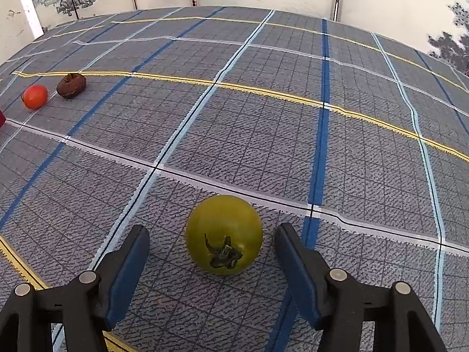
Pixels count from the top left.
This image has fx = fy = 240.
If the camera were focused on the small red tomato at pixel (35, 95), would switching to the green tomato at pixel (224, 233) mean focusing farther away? No
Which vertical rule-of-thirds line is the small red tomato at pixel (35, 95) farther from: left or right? Right
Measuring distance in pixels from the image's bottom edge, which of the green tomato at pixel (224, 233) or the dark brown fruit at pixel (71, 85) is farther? The dark brown fruit
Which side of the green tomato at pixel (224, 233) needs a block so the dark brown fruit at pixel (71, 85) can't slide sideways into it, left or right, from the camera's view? Left
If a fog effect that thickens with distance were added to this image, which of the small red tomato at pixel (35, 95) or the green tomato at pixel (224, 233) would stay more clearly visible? The green tomato
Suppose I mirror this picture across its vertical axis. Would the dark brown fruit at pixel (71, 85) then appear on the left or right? Right
